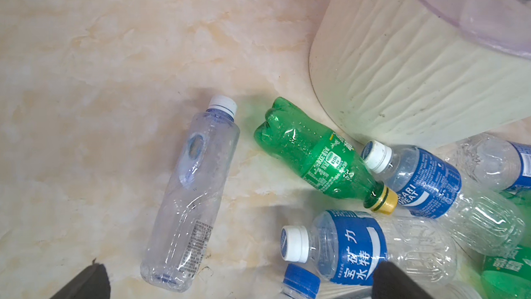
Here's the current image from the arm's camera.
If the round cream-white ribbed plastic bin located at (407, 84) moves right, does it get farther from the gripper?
yes
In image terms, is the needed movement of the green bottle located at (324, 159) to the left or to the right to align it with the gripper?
left
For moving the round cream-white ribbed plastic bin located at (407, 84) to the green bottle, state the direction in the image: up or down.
down
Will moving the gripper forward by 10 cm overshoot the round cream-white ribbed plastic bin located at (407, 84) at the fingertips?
no
